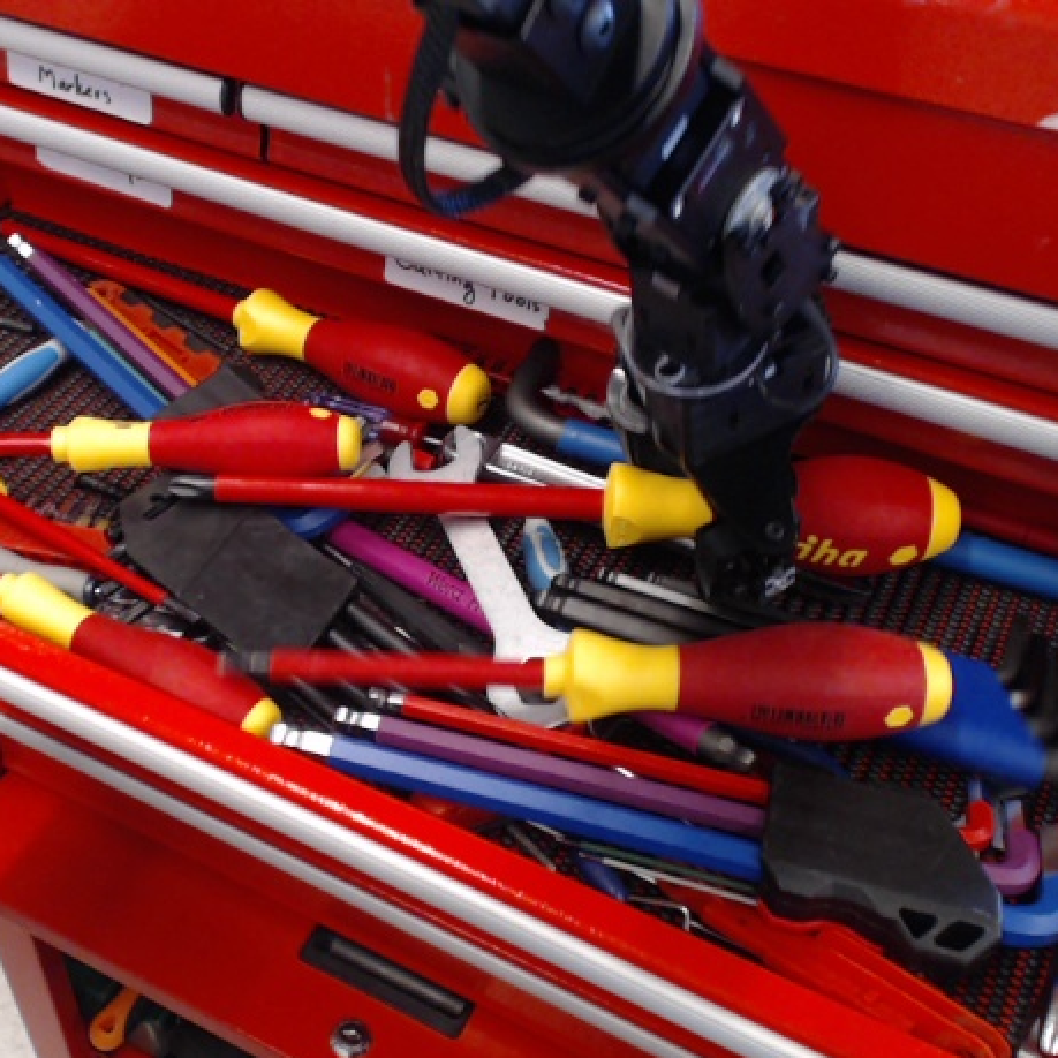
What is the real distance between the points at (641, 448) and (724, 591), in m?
0.06
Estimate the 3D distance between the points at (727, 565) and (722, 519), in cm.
1.5
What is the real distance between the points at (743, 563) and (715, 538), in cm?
1.3
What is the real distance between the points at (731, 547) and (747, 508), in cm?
1.6
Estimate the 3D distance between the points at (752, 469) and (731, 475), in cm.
0.6
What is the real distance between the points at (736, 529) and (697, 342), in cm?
7.6
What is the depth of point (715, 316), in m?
0.35
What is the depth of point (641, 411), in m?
0.46
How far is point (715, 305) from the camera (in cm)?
35.3
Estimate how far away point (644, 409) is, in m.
0.46
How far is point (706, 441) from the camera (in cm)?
41.1
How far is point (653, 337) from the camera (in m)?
0.39
